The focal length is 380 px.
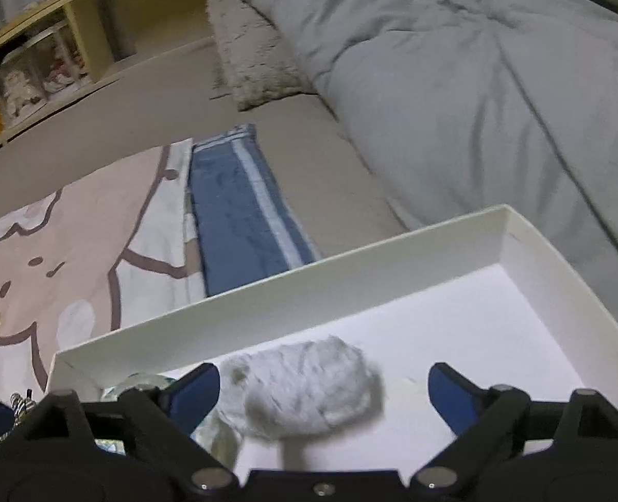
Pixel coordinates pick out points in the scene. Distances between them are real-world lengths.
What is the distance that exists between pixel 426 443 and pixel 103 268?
0.311 meters

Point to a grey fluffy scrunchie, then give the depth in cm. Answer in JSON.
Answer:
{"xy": [304, 393], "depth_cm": 16.8}

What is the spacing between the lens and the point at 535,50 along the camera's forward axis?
0.767 ft

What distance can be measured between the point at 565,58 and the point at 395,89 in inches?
6.20

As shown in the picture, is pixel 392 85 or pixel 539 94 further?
pixel 392 85

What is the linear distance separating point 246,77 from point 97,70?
1.934 ft

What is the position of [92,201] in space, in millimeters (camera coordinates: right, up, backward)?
(-266, 63, -414)

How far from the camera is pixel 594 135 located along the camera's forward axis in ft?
0.577

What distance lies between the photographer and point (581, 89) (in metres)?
0.189

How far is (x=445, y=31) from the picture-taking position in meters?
0.336

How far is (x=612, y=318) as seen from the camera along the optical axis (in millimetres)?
143

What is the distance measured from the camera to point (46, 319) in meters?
0.300

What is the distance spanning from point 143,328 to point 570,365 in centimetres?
25.7

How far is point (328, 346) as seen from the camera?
0.595 feet

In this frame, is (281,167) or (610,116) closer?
(610,116)

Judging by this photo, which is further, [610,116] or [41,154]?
[41,154]

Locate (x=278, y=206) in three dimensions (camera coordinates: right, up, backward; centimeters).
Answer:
(-2.8, 4.1, -35.4)

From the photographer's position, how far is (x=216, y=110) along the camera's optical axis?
23.65 inches
